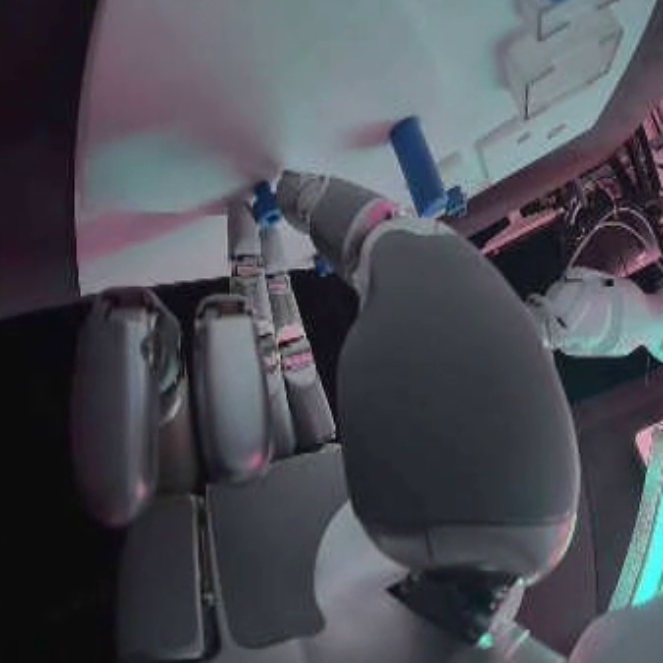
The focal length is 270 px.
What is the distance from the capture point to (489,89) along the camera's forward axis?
0.342 feet

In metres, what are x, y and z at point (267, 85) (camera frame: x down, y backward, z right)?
(-0.066, -0.071, -0.022)

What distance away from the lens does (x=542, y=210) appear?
1079 mm

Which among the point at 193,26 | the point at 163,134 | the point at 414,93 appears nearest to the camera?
the point at 193,26

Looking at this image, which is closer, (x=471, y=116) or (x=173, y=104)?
(x=173, y=104)

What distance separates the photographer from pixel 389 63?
0.079 metres

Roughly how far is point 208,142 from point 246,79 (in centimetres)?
2.7

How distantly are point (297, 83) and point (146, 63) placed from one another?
51mm

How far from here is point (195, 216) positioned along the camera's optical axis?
0.122 meters

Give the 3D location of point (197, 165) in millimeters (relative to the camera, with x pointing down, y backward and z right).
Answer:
(-53, -90, -56)

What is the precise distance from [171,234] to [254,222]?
0.051 m

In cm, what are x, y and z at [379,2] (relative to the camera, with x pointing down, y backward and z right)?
(-8.1, -5.4, 1.5)

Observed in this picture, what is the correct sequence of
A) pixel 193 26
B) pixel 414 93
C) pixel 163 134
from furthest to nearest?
pixel 414 93 → pixel 163 134 → pixel 193 26

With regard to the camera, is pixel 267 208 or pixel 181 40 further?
pixel 267 208

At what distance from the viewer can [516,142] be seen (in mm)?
163

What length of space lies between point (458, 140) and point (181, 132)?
170 mm

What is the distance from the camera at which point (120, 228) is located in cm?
9.9

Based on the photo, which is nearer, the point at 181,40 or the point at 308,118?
the point at 181,40

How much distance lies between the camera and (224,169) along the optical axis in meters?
0.100

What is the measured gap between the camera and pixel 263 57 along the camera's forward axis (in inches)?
2.41

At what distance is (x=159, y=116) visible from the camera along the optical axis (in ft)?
0.202

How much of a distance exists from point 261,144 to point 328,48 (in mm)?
43

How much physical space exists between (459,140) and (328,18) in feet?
0.445
